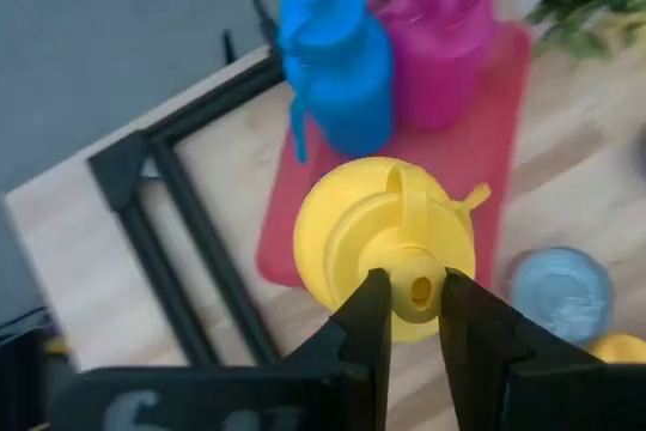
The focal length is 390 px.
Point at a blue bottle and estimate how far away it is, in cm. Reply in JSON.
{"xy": [334, 40], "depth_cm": 21.0}
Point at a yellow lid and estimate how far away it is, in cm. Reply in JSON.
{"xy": [619, 347], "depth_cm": 30.5}
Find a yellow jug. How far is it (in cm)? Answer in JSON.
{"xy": [382, 220], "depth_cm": 11.5}
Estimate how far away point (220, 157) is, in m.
0.391
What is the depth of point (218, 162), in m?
0.391
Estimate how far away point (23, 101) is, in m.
1.395
